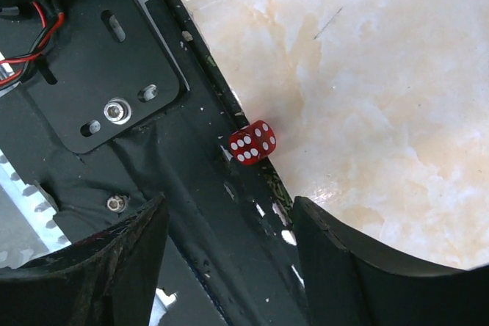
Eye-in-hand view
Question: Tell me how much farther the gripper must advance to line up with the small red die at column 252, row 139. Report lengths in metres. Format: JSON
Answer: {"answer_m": 0.026}

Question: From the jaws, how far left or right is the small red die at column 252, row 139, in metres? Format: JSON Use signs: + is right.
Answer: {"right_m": 0.010}

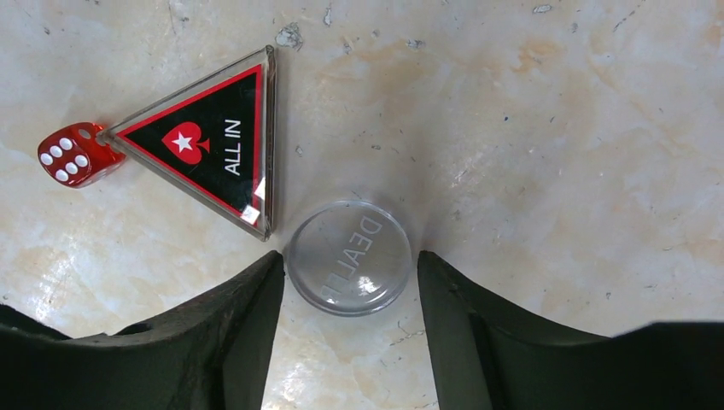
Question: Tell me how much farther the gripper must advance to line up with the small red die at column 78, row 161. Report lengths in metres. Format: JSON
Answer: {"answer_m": 0.011}

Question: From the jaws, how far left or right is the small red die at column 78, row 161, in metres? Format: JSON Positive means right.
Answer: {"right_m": -0.092}

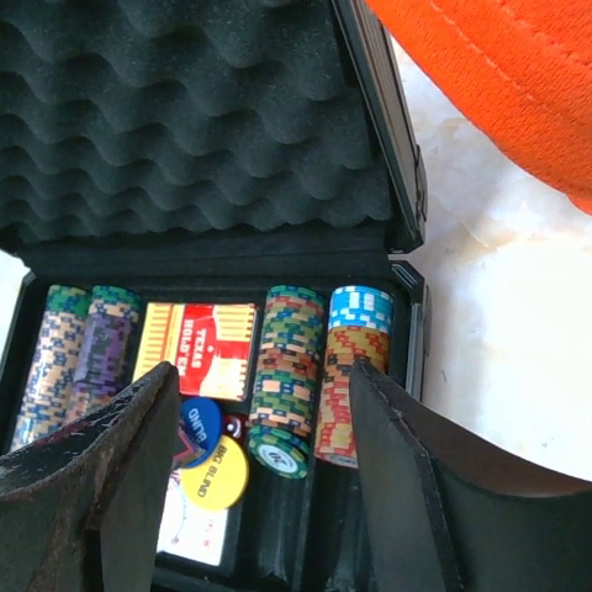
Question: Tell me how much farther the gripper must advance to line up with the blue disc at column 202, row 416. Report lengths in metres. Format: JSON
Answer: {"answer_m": 0.088}

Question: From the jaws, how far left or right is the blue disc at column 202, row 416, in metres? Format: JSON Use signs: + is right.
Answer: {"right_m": -0.048}

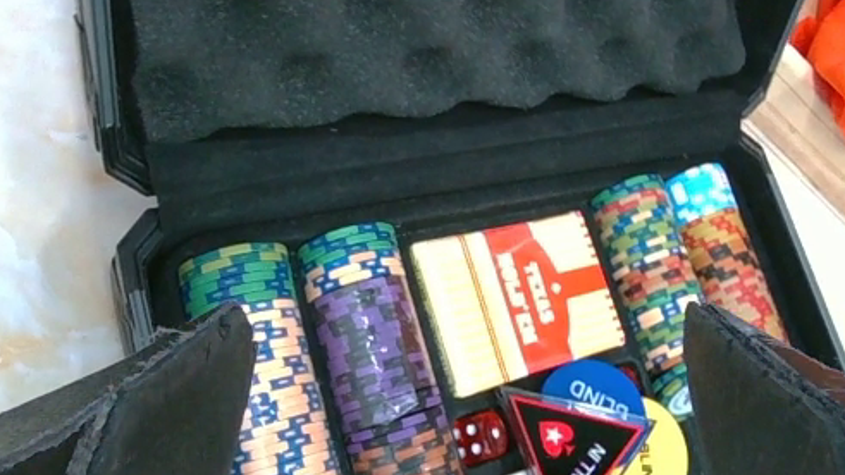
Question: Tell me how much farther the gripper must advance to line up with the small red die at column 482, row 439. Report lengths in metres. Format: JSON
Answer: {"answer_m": 0.045}

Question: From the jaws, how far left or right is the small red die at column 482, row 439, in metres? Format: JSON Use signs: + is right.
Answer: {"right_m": 0.006}

